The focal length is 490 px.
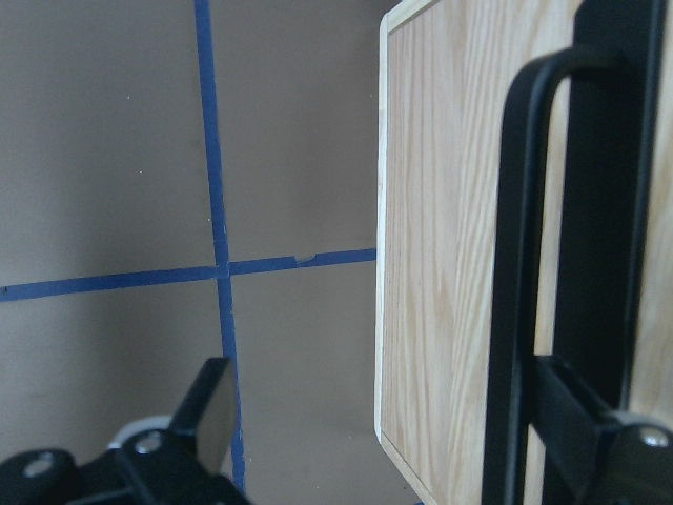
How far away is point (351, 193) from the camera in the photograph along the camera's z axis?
37.6 centimetres

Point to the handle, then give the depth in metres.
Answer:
(514, 263), 0.138 metres

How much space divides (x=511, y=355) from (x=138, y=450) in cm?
10.0

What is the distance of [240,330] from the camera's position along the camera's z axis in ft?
1.204

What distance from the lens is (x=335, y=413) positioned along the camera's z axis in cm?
40.1

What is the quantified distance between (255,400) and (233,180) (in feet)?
0.551

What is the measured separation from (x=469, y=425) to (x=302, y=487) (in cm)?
19.6

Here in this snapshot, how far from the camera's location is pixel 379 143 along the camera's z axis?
14.74 inches

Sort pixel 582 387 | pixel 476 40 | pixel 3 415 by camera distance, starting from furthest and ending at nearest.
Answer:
pixel 3 415, pixel 476 40, pixel 582 387

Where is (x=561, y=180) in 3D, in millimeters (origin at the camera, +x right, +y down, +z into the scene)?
(78, -25, 177)

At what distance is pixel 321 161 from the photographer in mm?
365

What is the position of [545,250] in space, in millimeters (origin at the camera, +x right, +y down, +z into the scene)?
(77, 0, 188)

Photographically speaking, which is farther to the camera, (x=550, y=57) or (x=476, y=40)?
(x=476, y=40)

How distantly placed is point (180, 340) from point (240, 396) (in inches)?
2.51

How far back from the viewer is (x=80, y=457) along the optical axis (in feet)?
1.137

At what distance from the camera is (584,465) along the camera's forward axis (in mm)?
110

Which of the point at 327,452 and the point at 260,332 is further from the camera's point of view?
the point at 327,452

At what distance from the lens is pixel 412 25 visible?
311mm
